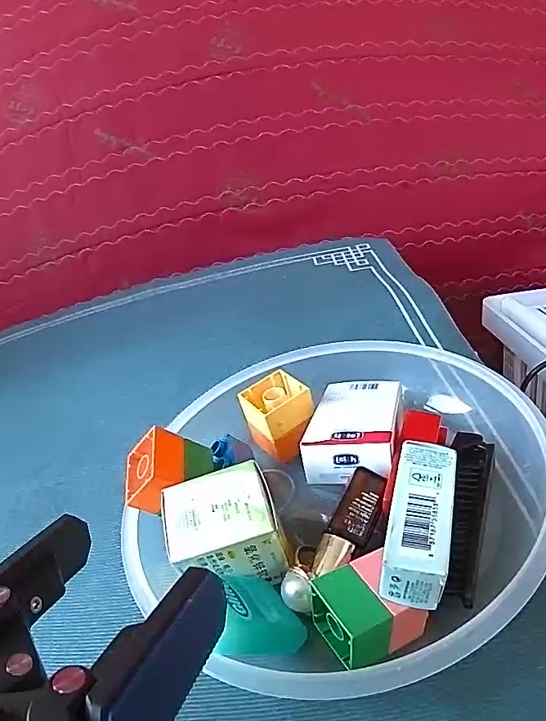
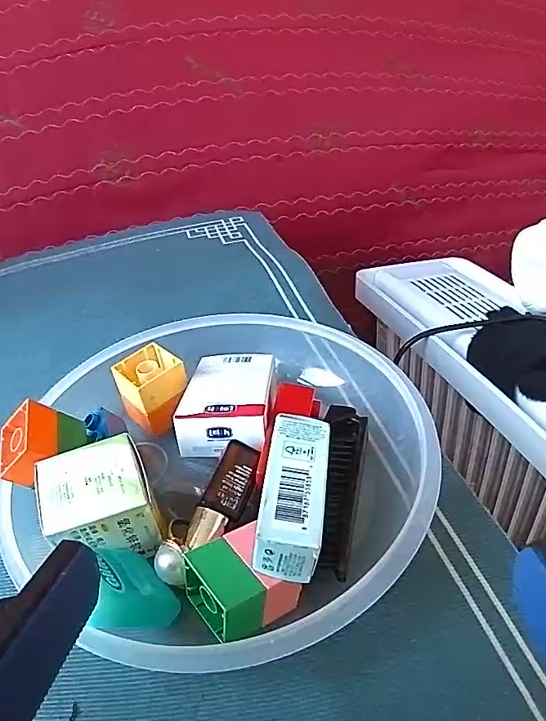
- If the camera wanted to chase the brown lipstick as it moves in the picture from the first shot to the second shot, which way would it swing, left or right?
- Left.
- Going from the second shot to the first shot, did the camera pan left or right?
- Left.
